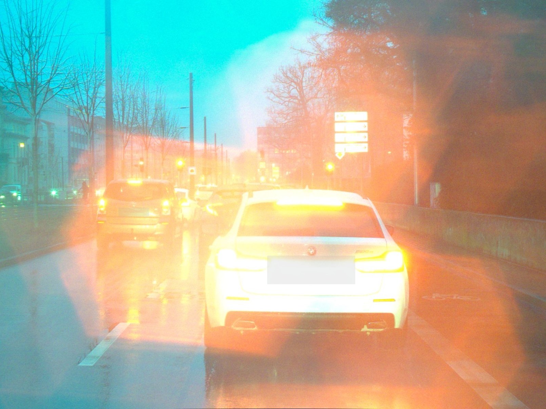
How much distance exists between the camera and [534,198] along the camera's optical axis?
25572 mm

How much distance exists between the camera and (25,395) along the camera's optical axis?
843cm

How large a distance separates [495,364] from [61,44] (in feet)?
79.2

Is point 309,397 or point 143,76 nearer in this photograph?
point 309,397

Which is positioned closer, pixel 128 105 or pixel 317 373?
pixel 317 373

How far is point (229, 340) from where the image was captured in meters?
9.71

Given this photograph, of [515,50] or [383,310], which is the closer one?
[383,310]

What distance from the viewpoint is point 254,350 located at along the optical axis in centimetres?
969

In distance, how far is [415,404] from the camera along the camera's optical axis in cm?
965

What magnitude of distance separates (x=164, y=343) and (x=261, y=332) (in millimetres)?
808

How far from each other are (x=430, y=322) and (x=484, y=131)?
73.0ft

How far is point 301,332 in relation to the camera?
9.69 meters

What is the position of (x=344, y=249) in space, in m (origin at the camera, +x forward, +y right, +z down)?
(9.77, 0.59, 0.38)

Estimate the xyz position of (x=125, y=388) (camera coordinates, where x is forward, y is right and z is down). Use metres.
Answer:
(9.42, -1.19, 1.47)

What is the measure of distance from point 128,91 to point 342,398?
140ft

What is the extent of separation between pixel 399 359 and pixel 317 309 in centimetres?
79

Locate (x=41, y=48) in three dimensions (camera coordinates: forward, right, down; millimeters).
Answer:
(31344, -6205, -4172)

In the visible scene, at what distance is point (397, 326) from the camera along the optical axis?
32.0 ft

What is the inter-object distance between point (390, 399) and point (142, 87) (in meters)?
43.0

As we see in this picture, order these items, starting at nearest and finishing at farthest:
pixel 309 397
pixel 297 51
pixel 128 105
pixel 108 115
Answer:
pixel 309 397 < pixel 108 115 < pixel 128 105 < pixel 297 51

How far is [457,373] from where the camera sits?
31.7ft

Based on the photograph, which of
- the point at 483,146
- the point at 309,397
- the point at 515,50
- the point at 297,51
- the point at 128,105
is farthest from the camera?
the point at 297,51

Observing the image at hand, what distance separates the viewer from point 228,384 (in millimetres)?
9671
